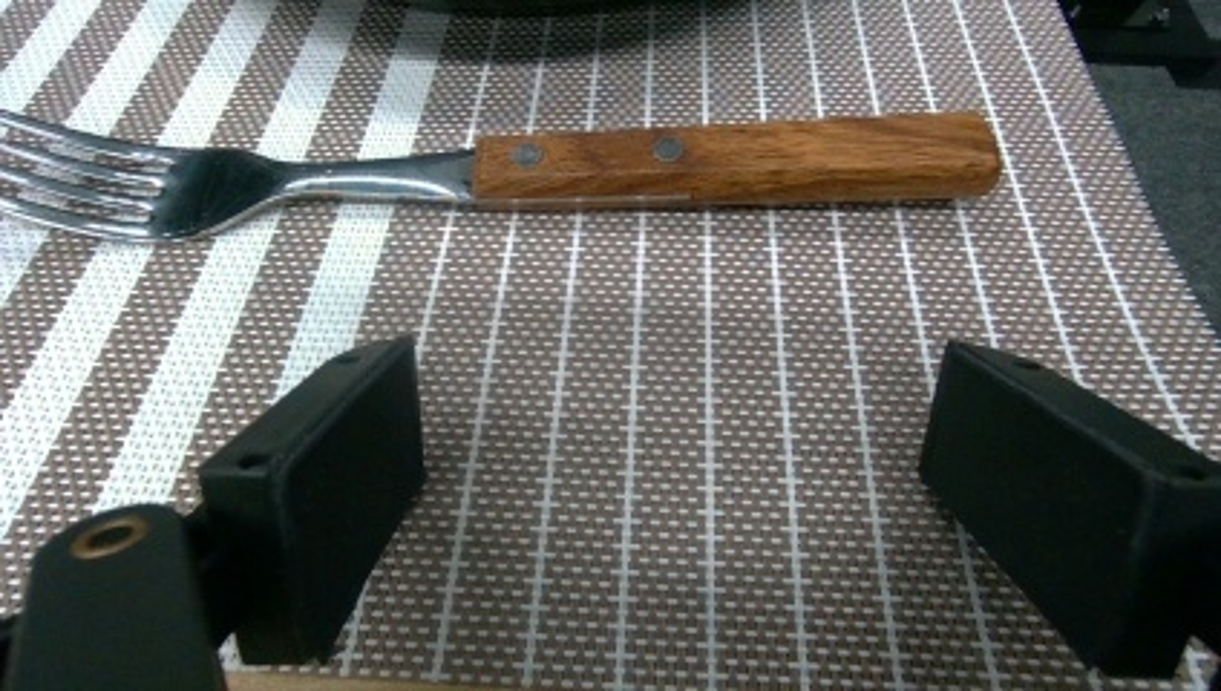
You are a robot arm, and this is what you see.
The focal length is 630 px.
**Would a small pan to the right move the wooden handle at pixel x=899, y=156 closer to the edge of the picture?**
no

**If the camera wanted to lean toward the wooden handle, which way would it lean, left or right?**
right

